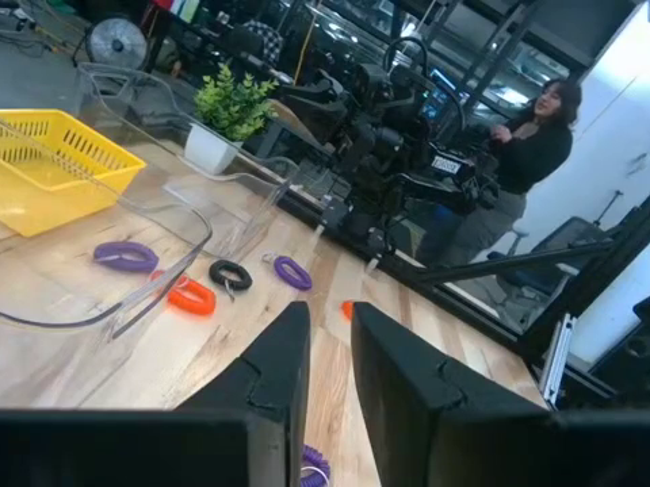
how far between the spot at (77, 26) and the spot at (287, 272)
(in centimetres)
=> ~524.8 centimetres
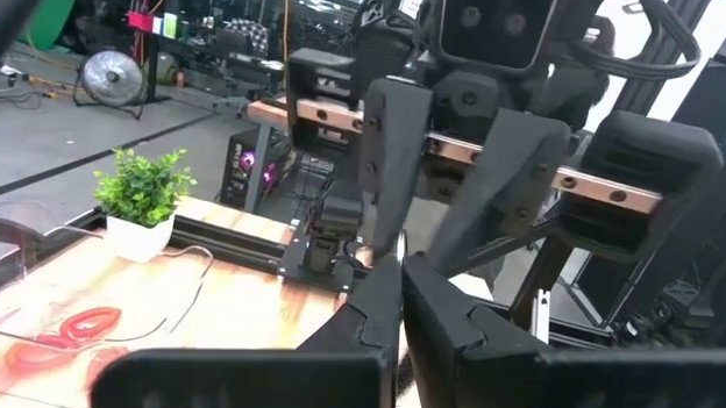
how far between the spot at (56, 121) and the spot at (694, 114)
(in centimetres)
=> ~483.2 centimetres
